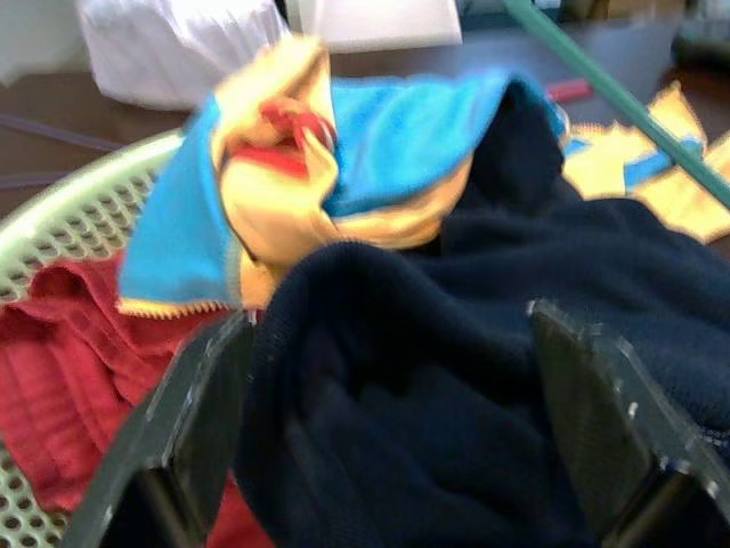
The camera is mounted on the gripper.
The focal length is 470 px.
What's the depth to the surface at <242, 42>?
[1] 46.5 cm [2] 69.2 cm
1
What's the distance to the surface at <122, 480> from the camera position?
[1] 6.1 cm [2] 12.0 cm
1
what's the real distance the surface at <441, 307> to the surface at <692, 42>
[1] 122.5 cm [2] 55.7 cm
2
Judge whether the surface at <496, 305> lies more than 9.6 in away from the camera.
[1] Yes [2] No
2
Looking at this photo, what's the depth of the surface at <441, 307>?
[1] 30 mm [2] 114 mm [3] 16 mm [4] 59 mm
2
